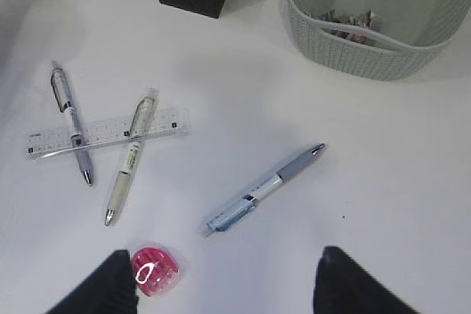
How far in front of the end effector tip, along its axis, is the basket at <421, 8> (inches)? Answer in JSON.
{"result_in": 14.9}
How far must you still advance to be level with the blue-grey pen at <245, 204> (inches)? Answer in JSON.
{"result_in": 10.4}
Before grasping the pink sharpener, what lateral and vertical alignment move is needed (inches)? Answer in JSON. Use signs: + is right and up.
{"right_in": -2.2, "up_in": -7.0}
Tell me how to nudge the arm so it's aiming right at the basket at <421, 8>. (Unit: inches) Answer in JSON. Use signs: + is right and up.
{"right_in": 8.4, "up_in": 1.4}
Q: how far are the fingertips from the ruler (inches)? Answer in JSON.
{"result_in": 15.1}
which way to nudge the arm for the blue-grey pen at <245, 204>, left or right
Answer in JSON.
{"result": "right"}
How far forward of the tool tip is the pink sharpener, along the tool axis (inches)? Answer in JSON.
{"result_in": 9.0}
